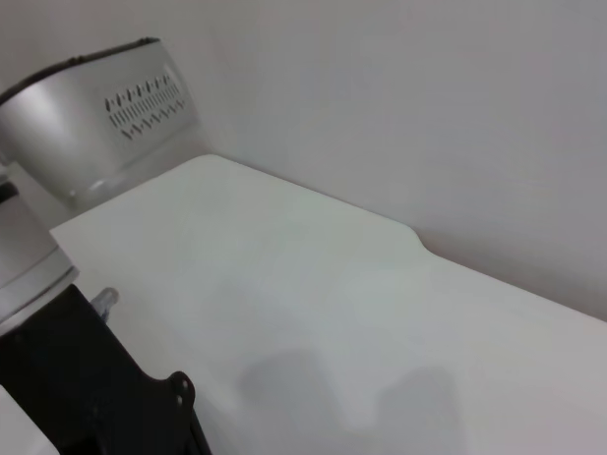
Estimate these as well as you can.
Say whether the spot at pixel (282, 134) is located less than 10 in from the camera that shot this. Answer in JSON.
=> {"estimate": false}
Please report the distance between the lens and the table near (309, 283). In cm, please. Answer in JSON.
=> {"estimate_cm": 53.6}
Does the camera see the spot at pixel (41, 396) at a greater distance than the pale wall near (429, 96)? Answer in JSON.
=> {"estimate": false}
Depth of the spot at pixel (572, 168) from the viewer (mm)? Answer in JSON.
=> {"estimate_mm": 454}
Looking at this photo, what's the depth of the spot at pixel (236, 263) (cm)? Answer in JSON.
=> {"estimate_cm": 57.7}
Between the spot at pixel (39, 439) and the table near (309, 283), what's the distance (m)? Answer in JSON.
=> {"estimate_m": 0.245}
